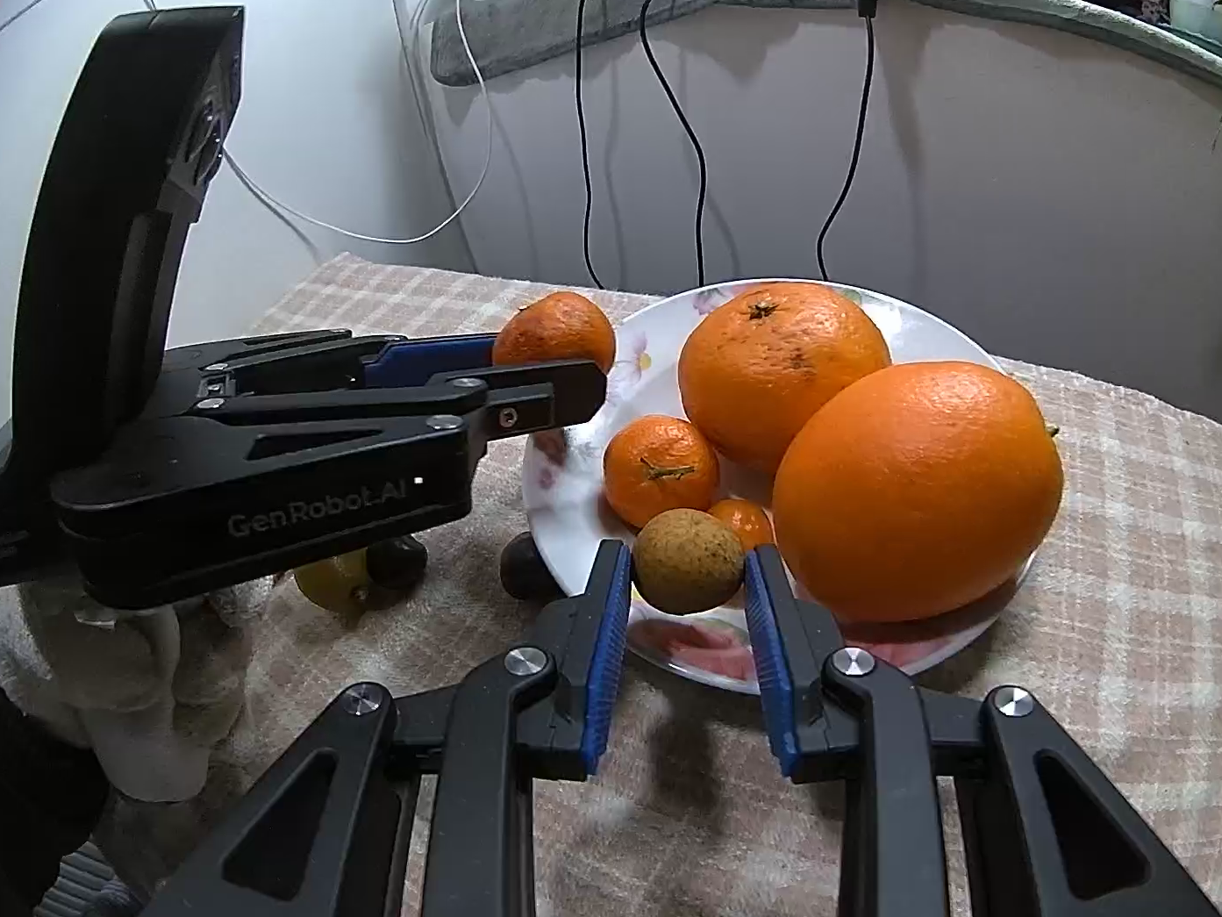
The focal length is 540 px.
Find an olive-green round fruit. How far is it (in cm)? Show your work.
Pixel: (688, 559)
Opposite edges: (633, 561), (743, 561)
Size in pixels = 743 - 633 = 110 px
Actual size ≈ 2.5 cm
Distance from the camera = focal length * actual size / size in pixels = 540 * 2.5 / 110 = 12.3 cm
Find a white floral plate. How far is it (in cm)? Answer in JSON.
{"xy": [561, 480], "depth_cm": 17.5}
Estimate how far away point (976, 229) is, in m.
0.35
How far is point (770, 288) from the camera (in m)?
0.18
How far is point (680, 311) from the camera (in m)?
0.23
